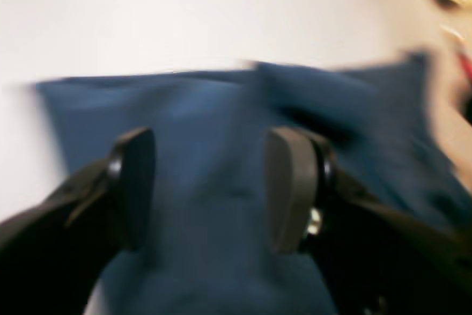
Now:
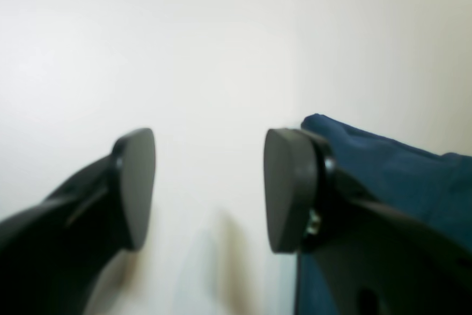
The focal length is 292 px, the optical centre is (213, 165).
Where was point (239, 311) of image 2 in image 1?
out of view
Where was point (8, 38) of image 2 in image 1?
out of view
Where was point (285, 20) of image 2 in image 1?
out of view
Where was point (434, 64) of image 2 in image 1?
out of view
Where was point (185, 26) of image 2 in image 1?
out of view
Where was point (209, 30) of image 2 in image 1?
out of view
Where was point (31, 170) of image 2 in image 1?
out of view
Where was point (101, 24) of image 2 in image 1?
out of view
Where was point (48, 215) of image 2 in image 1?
on the gripper
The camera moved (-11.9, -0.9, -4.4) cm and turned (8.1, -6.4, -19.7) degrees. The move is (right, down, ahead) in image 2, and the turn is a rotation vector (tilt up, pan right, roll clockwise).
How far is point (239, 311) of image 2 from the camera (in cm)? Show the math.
In image 1: out of view, so can't triangulate
Depth ≈ 16.6 cm
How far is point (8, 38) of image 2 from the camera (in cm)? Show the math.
In image 1: out of view, so can't triangulate
Depth ≈ 13.4 cm
